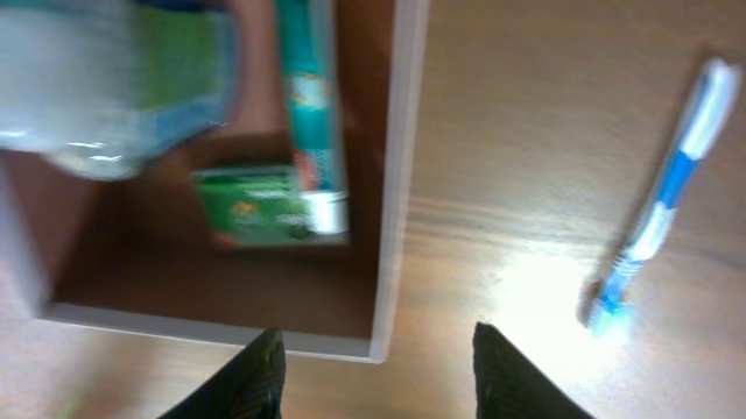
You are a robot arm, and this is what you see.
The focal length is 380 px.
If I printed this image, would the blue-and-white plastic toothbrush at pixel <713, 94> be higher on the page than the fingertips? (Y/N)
Y.
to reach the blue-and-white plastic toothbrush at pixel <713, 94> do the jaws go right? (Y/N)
Y.
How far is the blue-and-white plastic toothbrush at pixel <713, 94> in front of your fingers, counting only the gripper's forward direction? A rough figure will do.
Approximately 14 cm.
